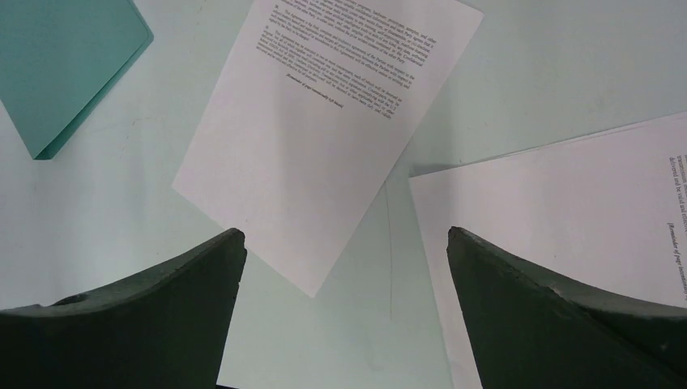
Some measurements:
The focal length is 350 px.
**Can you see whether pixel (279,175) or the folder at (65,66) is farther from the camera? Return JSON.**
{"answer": "folder at (65,66)"}

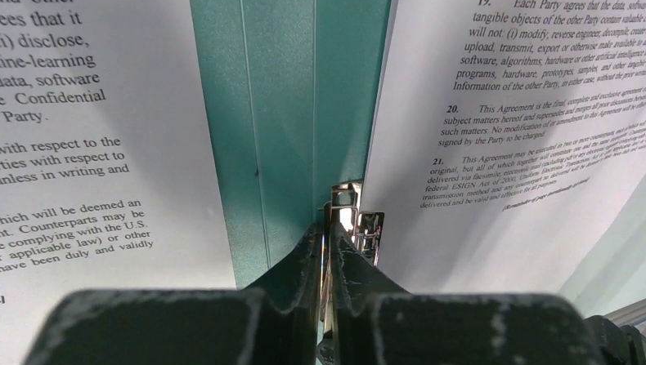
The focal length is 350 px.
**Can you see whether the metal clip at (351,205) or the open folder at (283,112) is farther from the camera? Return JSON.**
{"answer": "metal clip"}

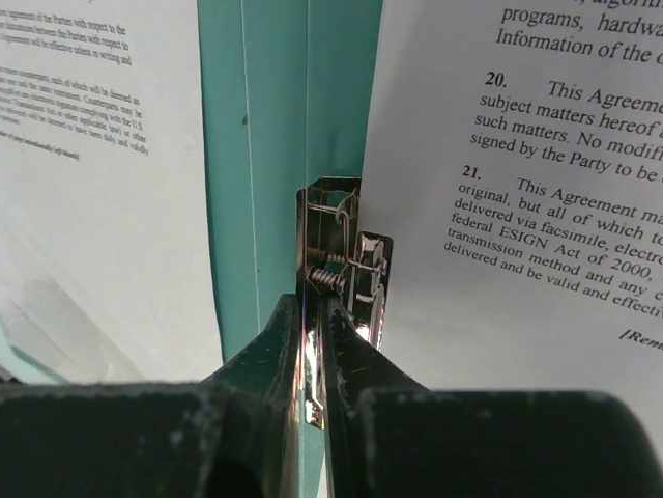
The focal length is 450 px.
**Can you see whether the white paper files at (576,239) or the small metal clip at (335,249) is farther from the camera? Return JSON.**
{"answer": "small metal clip"}

